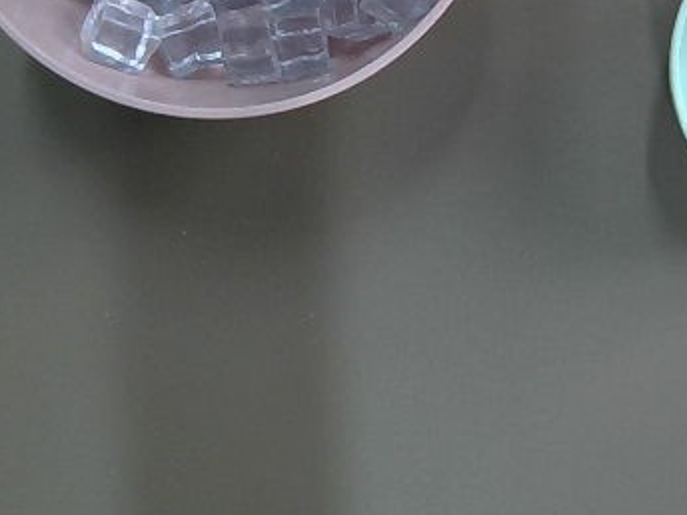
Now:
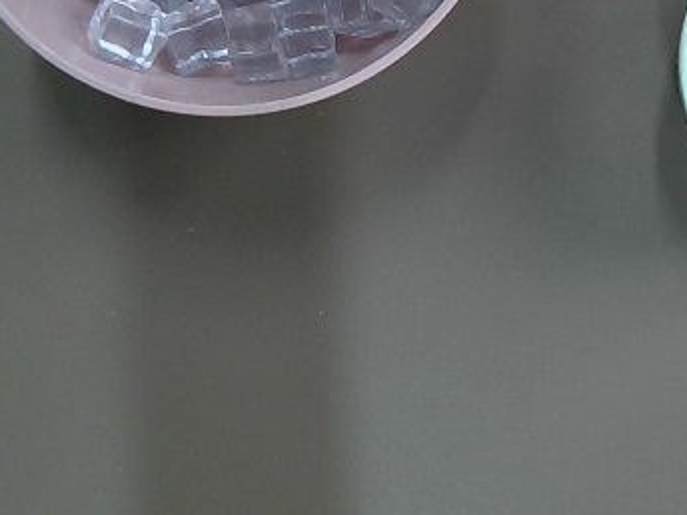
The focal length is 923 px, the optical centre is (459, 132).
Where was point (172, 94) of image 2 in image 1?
[165, 97]
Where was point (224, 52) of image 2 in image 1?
[217, 55]
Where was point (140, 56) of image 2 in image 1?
[133, 59]
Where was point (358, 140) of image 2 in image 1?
[351, 143]
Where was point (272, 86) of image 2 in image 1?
[265, 89]
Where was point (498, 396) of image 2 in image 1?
[490, 397]
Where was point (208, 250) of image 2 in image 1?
[201, 252]
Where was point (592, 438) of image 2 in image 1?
[583, 439]
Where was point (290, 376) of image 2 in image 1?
[282, 377]
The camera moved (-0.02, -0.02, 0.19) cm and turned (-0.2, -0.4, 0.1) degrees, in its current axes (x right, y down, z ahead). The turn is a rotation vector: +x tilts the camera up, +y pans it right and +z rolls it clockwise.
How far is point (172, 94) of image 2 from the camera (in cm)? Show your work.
Same point in image 1: (165, 97)
Lens distortion: small
Corrected for the turn = (165, 97) rotated by (0.2, 0.4, -0.1) degrees = (172, 94)
Disparity in x = 172 − 172 = 0 px, too small to triangulate
Estimated depth ≈ 32.5 cm
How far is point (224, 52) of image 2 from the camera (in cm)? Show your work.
Same point in image 1: (217, 55)
Lens distortion: small
Corrected for the turn = (217, 55) rotated by (0.2, 0.4, -0.1) degrees = (224, 52)
Disparity in x = 224 − 224 = 0 px, too small to triangulate
Estimated depth ≈ 35.5 cm
